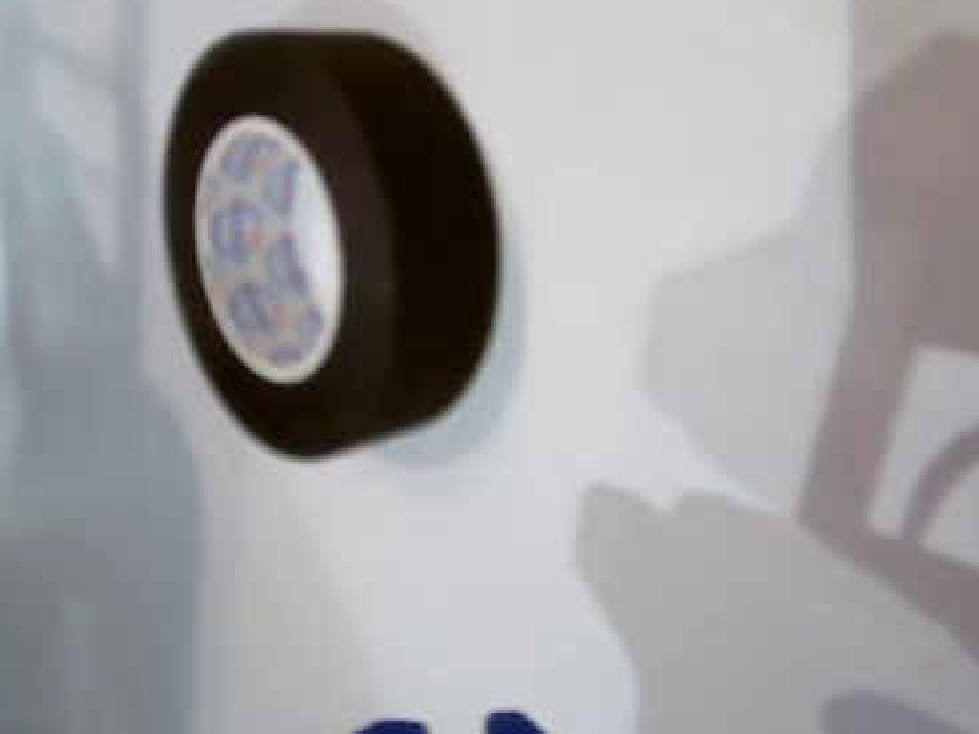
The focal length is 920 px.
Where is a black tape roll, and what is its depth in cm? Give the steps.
Position in the image: (332, 105)
Edges: (303, 33), (361, 440)
Apparent span = √((361 - 303)² + (440 - 33)²) = 411 px
Physical span ≈ 6.0 cm
Distance = focal length · physical span / apparent span = 920 · 6.0 / 411 = 13.4 cm
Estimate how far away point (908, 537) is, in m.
0.092
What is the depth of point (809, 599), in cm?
10.2
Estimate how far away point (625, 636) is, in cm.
12.5
